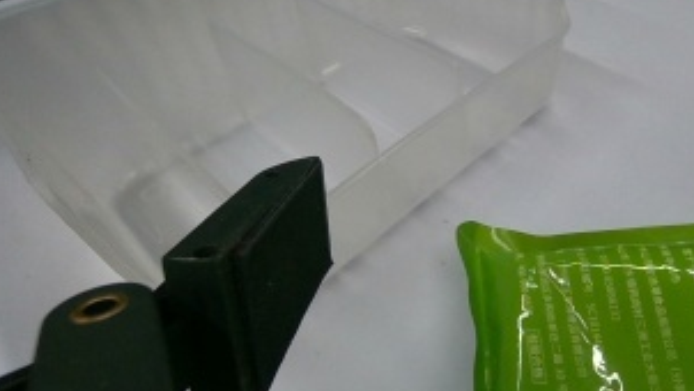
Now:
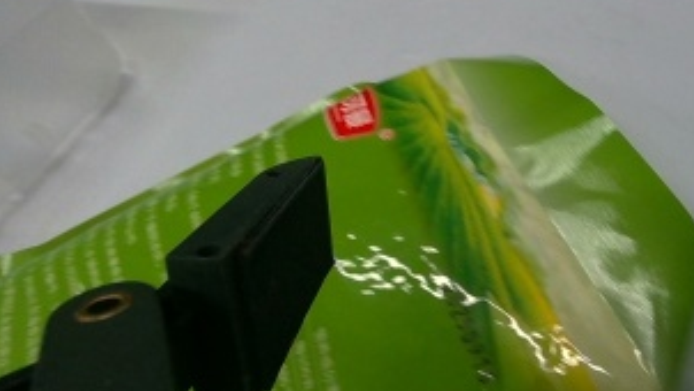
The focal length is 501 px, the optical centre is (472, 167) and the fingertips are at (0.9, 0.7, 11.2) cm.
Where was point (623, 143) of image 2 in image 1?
out of view
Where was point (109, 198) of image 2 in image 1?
[549, 210]
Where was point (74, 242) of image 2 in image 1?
[605, 253]
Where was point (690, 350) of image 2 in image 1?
out of view
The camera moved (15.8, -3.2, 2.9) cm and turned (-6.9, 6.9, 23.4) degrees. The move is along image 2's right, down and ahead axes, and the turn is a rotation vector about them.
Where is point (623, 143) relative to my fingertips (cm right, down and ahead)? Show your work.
Same point in image 1: out of view, so can't triangulate
Depth: about 16.1 cm
Right of the camera = (x - centre x) * depth / focal length = (623 - 472) * 16.1 / 501 = 4.9 cm
Down from the camera = (y - centre y) * depth / focal length = (143 - 167) * 16.1 / 501 = -0.8 cm
From the fingertips = (right, down, depth) - fingertips = (4.9, -0.8, 16.1) - (0.9, 0.7, 11.2) = (4.0, -1.5, 4.9) cm
Between the fingers? no
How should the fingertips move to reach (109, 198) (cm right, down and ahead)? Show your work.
Same point in image 1: (549, 210)
Lens distortion: small
Without the rotation = (549, 210) rotated by (6.9, -6.9, -23.4) degrees = (488, 129)
Shift in x = 488 - 109 = 379 px
Pixels from centre = 488 - 472 = 16 px
Depth = (focal length * move right - pixels from centre * move ahead) / shift = (501 * 15.8 - 16 * 2.9) / 379 = (7915.8 - 46.4) / 379 = 7869.4 / 379 = 20.8 cm
Right of the camera = (x - centre x) * depth / focal length = (109 - 472) * 20.8 / 501 = -15.1 cm
Down from the camera = (y - centre y) * depth / focal length = (198 - 167) * 20.8 / 501 = 1.3 cm
From the fingertips = (right, down, depth) - fingertips = (-15.1, 1.3, 20.8) - (0.9, 0.7, 11.2) = (-16.0, 0.6, 9.6) cm
Between the fingers? no
